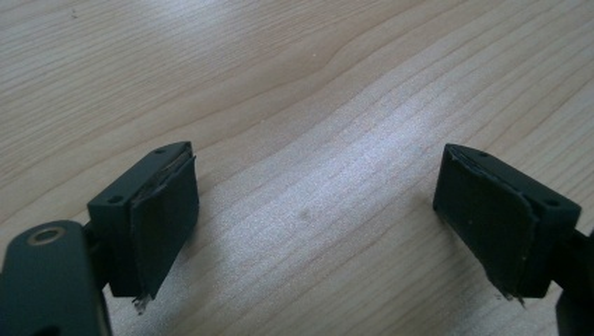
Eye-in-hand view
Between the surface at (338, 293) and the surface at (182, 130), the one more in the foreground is the surface at (338, 293).
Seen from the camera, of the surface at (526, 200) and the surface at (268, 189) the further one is the surface at (268, 189).
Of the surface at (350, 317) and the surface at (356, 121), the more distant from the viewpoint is the surface at (356, 121).
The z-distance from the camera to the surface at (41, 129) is 114 mm.
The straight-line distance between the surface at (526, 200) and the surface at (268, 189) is 73 mm.
